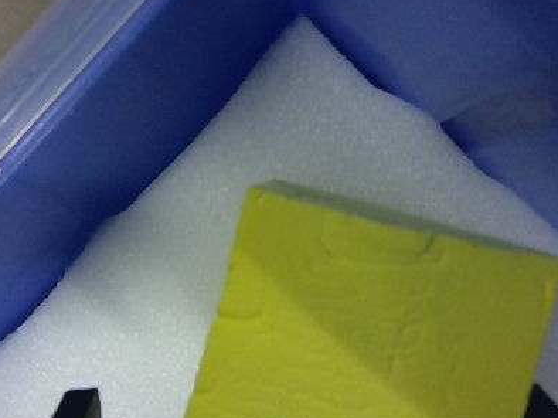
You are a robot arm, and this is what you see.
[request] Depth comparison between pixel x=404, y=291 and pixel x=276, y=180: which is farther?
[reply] Pixel x=276, y=180 sits farther back.
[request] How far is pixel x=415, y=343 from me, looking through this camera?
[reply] Roughly 13.0 centimetres.
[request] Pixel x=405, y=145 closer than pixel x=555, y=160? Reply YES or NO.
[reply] NO
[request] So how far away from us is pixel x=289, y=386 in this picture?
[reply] 13.2 centimetres or so.
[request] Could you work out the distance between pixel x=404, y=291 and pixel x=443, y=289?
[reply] Around 0.8 centimetres.
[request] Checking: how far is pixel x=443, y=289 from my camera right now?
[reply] About 13.0 centimetres.
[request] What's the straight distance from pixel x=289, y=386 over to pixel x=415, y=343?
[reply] Close to 2.6 centimetres.
